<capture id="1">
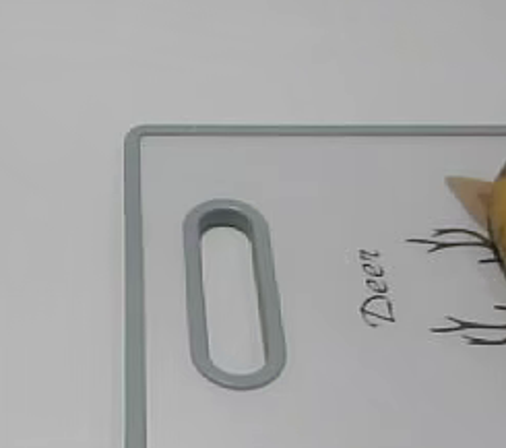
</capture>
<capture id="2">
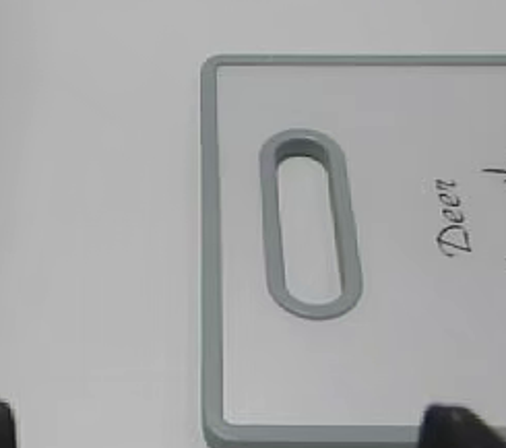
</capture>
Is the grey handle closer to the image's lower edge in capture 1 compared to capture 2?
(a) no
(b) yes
(b) yes

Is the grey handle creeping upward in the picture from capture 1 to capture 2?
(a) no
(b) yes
(b) yes

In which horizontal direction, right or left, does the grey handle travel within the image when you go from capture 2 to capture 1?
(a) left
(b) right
(a) left

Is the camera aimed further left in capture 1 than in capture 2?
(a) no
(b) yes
(a) no

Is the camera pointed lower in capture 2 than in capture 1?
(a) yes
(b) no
(a) yes

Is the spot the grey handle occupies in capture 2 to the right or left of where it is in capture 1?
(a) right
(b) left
(a) right

